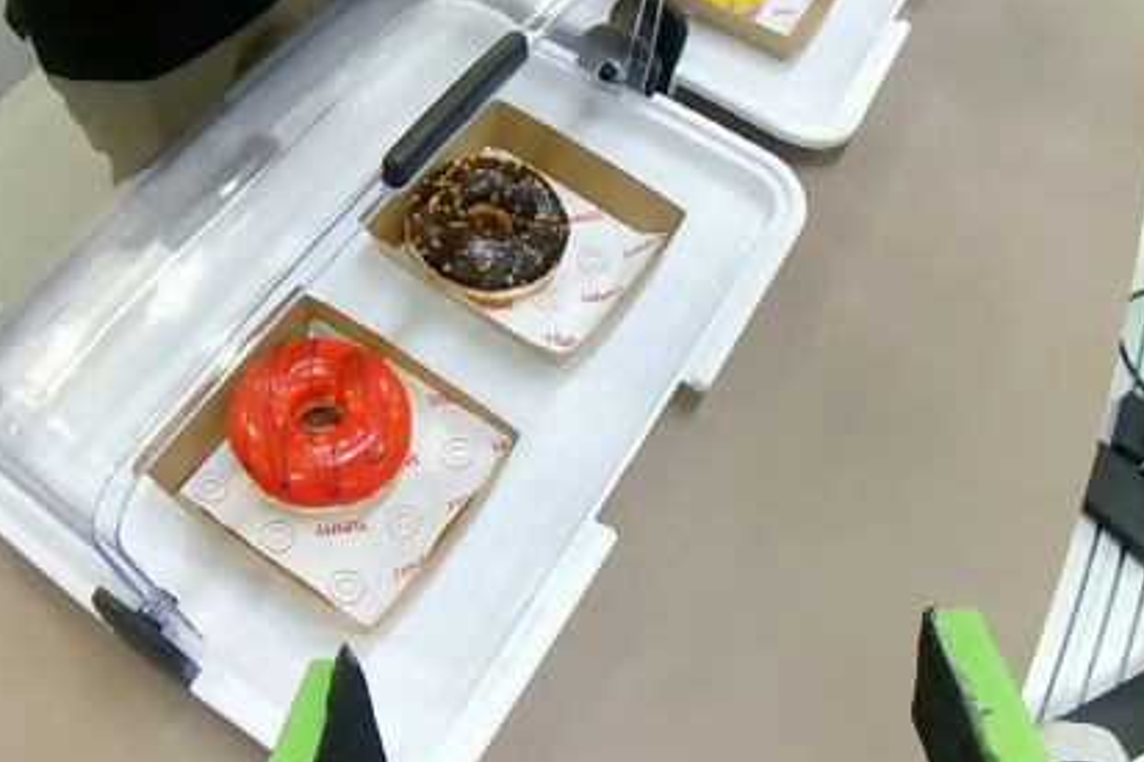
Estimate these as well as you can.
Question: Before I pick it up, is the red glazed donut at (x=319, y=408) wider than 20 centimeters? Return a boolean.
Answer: false

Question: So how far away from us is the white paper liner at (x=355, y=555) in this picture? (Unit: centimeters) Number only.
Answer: 48.4

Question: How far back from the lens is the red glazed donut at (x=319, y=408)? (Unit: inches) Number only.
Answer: 19.5

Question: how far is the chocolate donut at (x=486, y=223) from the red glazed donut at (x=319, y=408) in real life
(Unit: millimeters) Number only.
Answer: 148

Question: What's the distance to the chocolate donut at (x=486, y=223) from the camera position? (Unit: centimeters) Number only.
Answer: 56.8

